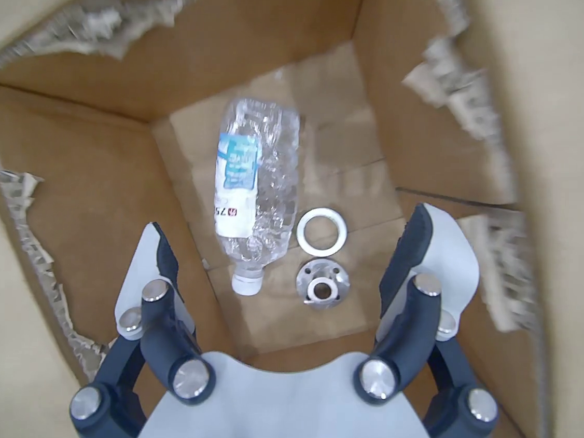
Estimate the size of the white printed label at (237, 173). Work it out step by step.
Real size ~ 8.8 cm
Edge pixels: (231, 237), (241, 135)
Size in the image = sqrt((241 - 231)**2 + (237 - 135)**2) = 102 px
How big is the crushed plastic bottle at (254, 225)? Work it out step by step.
Real size ~ 18.9 cm
Edge pixels: (253, 294), (258, 100)
Size in the image = sqrt((258 - 253)**2 + (294 - 100)**2) = 194 px
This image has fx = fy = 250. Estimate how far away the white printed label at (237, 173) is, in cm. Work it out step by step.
Distance from the camera = focal length * real size / size in the image = 250 * 8.8 / 102 = 21.6 cm
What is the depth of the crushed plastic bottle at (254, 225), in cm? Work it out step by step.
Distance from the camera = focal length * real size / size in the image = 250 * 18.9 / 194 = 24.4 cm
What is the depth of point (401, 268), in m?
0.088
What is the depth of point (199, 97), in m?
0.246
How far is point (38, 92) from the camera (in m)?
0.145
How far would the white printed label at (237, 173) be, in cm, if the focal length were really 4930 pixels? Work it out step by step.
Distance from the camera = focal length * real size / size in the image = 4930 * 8.8 / 102 = 425.3 cm
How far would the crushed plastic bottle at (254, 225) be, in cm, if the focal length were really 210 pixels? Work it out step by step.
Distance from the camera = focal length * real size / size in the image = 210 * 18.9 / 194 = 20.5 cm
